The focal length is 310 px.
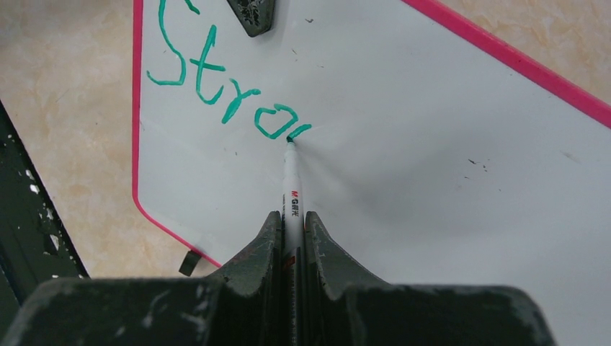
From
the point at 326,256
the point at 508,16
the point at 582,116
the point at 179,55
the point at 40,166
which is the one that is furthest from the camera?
the point at 508,16

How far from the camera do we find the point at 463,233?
6.69 inches

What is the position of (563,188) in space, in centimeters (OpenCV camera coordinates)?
(11.5, 0.6, 13.8)

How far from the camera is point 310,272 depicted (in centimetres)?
7.8

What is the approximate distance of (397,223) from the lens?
0.185 meters

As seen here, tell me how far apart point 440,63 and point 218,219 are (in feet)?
0.673

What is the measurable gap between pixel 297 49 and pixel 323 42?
0.045ft

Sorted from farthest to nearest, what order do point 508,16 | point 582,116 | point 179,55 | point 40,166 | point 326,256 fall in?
1. point 508,16
2. point 40,166
3. point 179,55
4. point 582,116
5. point 326,256

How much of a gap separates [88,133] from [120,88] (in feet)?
0.199

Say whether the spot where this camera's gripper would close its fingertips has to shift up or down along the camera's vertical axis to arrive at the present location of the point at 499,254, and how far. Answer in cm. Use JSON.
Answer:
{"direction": "down", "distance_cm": 2.3}

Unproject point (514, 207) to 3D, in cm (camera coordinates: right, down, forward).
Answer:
(10.3, 1.6, 15.1)

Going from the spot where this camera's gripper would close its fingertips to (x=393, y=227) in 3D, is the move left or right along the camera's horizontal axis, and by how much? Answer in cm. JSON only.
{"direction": "right", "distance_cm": 5.7}

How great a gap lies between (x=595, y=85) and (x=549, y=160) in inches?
13.94

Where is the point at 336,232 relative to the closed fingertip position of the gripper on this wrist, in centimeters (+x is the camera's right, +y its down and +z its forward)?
(2.5, 1.8, 6.3)

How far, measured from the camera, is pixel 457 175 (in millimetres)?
154

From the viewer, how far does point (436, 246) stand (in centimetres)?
18.2

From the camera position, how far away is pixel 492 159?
0.470 ft

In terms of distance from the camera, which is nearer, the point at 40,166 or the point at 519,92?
the point at 519,92

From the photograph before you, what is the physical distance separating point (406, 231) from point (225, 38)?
5.86 inches

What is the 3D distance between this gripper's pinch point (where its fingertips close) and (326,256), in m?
0.062

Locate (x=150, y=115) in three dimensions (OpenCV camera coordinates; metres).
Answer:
(-0.112, -0.043, 0.223)

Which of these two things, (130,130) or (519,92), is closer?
(519,92)

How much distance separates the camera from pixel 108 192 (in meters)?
0.333

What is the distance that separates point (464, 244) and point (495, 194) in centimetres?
3.6

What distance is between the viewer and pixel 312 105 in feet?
0.546

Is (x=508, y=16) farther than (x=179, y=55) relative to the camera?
Yes

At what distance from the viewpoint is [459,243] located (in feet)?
0.571
